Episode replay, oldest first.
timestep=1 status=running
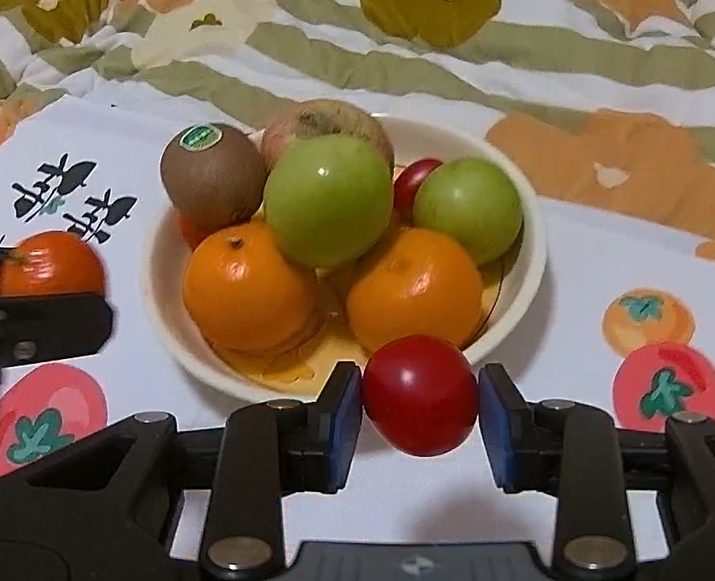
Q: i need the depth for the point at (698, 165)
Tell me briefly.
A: 22.6 in from the camera.
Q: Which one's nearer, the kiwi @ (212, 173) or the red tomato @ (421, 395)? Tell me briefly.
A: The red tomato is the nearer one.
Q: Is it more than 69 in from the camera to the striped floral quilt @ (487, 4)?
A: no
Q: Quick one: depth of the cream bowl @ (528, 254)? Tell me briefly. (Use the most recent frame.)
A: Close to 10.7 in.
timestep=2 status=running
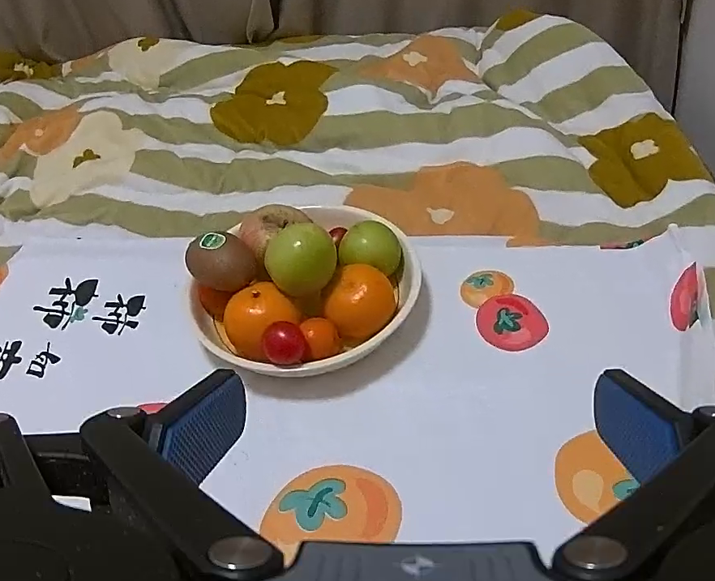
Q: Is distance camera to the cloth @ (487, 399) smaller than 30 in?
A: yes
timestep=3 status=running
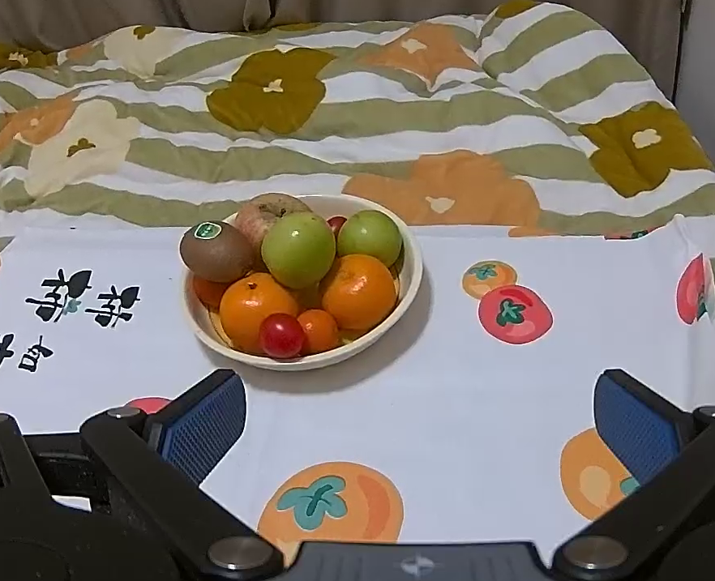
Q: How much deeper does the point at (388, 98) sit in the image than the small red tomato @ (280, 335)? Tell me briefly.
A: Around 23.3 in deeper.
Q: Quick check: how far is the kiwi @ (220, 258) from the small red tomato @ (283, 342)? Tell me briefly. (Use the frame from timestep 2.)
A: It comes to 3.5 in.
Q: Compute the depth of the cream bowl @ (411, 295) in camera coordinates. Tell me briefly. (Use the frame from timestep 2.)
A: Close to 18.8 in.
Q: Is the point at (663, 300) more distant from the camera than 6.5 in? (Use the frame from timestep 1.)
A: yes
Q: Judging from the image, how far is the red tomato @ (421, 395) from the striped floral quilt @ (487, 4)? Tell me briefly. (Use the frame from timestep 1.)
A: Roughly 32.2 in in a straight line.
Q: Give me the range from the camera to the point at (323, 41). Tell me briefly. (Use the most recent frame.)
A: About 51.4 in.
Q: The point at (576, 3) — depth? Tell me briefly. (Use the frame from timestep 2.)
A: It's about 53.3 in away.
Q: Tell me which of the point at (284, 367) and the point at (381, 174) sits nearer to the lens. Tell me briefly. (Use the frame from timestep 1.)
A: That's the point at (381, 174).
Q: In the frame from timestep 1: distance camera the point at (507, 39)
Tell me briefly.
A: About 29.7 in from the camera.
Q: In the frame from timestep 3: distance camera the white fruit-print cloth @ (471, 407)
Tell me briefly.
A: Its depth is about 16.6 in.
